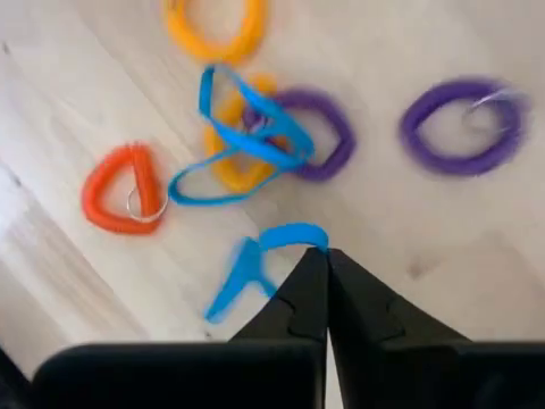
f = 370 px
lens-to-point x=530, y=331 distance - 6.9 inches
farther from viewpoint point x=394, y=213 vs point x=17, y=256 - point x=17, y=256
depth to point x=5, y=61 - 8.5 inches
